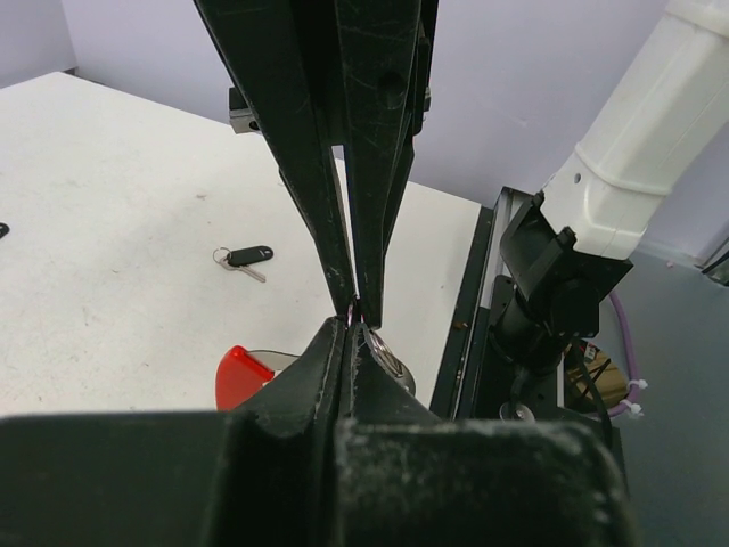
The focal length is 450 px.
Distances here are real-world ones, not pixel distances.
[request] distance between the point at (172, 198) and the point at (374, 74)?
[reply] 46.2 centimetres.
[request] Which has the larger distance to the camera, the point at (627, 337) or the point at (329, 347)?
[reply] The point at (627, 337).
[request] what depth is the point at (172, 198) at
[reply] 51.4 centimetres.
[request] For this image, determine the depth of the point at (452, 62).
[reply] 56.6 centimetres.
